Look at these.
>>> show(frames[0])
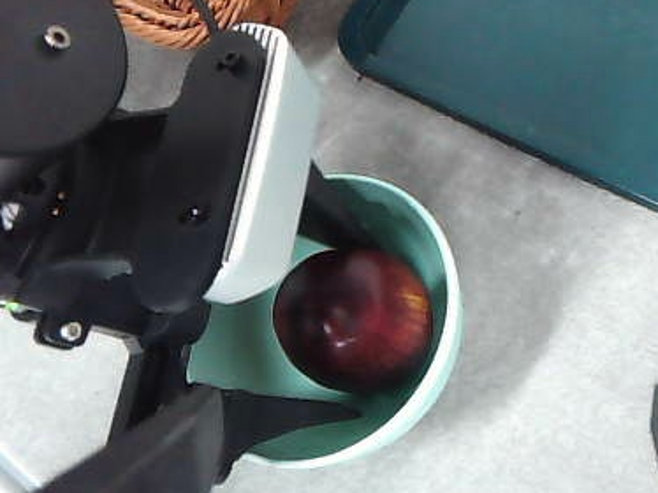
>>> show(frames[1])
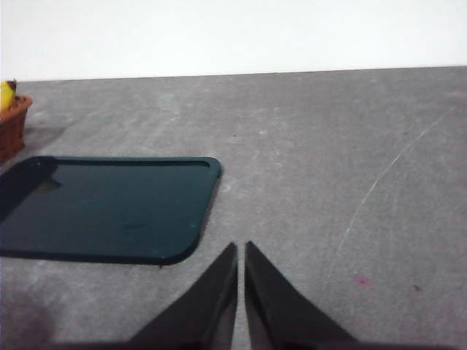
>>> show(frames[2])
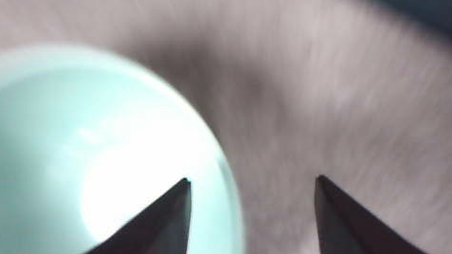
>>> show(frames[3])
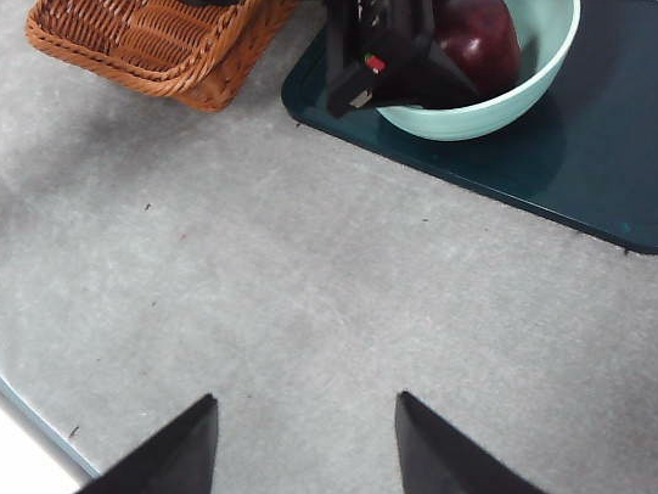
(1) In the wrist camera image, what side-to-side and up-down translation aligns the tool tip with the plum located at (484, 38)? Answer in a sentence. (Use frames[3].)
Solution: The gripper is lined up with the plum located at (484, 38) once it moves 9.2 cm right and 8.5 cm up.
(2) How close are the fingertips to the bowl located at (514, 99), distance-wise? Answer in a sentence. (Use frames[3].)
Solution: The straight-line distance between the gripper tips and the bowl located at (514, 99) is 21.2 cm.
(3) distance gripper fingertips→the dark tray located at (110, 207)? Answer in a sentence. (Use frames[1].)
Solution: From the fingertips, the distance to the dark tray located at (110, 207) comes to 25.6 cm.
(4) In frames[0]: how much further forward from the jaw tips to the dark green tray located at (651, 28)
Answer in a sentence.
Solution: Measured along the approach axis, the fingertips are short of the dark green tray located at (651, 28) by 28.2 cm.
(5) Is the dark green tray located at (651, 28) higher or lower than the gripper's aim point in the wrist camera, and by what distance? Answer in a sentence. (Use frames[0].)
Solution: In the eye-in-hand camera, the up/down gap between the gripper's aim and the dark green tray located at (651, 28) is 1.9 cm up.
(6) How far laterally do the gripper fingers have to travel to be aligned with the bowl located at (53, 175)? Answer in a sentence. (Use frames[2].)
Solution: The lateral offset of the bowl located at (53, 175) from the gripper fingertips is 8.7 cm left.
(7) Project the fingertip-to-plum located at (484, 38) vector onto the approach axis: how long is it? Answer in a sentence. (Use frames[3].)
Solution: Measured along the approach axis, the fingertips are short of the plum located at (484, 38) by 20.2 cm.
